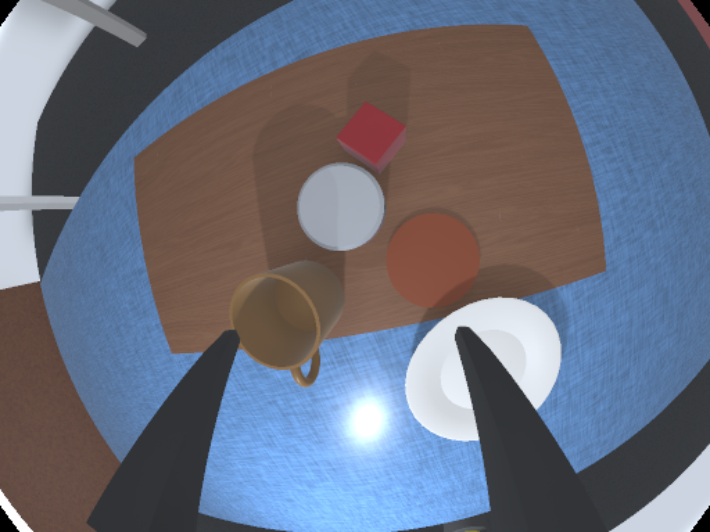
1. The mug near (287, 316) or the can near (341, 207): which one is nearer the camera?
The can.
2. The coaster near (433, 259) or pixel (201, 209): which one is nearer the camera?
The coaster near (433, 259).
3. The cube near (372, 137) or pixel (504, 348): which one is nearer the camera?
The cube near (372, 137).
4. Pixel (397, 286) or pixel (100, 190): which one is nearer the camera?
Pixel (397, 286).
5. Pixel (340, 99): less than 0.4 meters from camera?
Yes.
